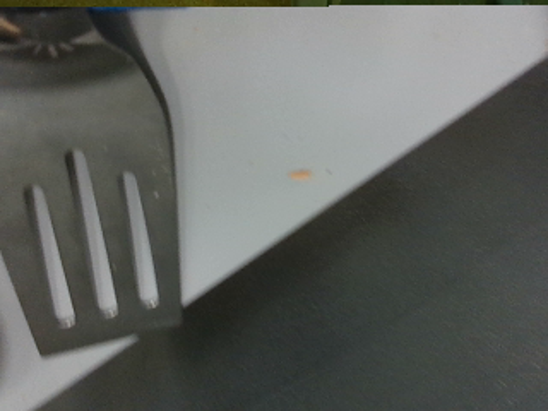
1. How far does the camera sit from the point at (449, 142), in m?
0.367 meters.
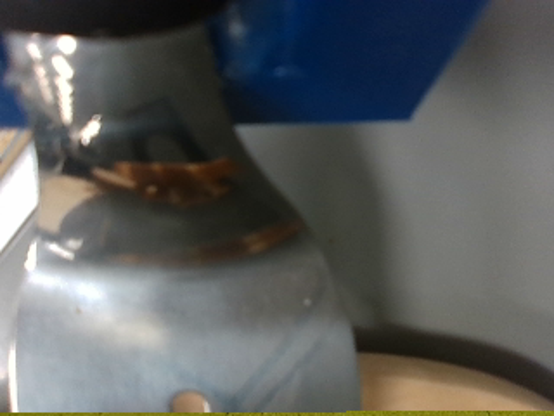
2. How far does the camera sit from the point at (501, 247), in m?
0.109 meters.
